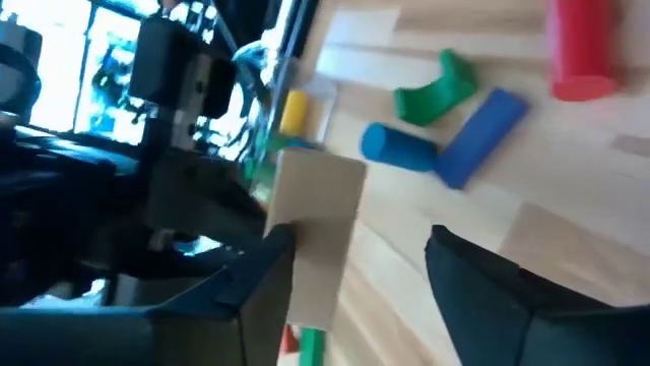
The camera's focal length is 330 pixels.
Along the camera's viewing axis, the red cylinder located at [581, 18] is 174 mm out.
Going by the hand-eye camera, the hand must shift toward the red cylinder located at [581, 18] up.
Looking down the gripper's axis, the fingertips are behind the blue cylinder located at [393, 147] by 147 mm.
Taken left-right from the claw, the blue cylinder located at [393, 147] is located 39 mm right.
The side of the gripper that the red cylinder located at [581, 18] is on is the right.
